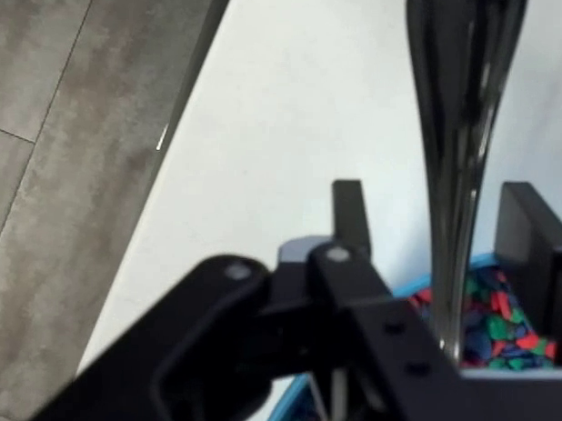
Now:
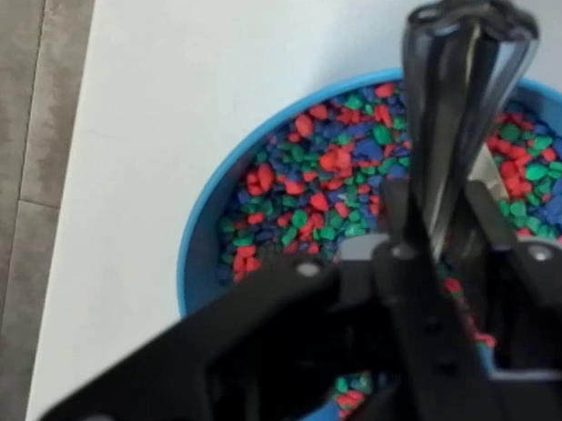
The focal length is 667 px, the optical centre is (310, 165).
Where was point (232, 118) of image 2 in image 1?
hidden
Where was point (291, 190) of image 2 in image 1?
hidden
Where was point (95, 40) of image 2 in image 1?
[159, 191]
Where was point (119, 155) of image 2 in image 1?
hidden
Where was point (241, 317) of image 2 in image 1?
on the gripper
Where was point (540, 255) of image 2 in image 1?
on the gripper
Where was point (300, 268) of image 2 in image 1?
on the gripper
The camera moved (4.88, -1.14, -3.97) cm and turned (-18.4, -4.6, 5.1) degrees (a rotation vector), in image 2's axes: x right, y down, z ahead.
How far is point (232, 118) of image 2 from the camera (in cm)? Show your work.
In image 1: hidden, so can't triangulate
Depth by eye ≈ 28.0 cm
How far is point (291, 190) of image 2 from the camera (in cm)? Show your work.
In image 1: hidden, so can't triangulate
Depth by eye ≈ 25.6 cm
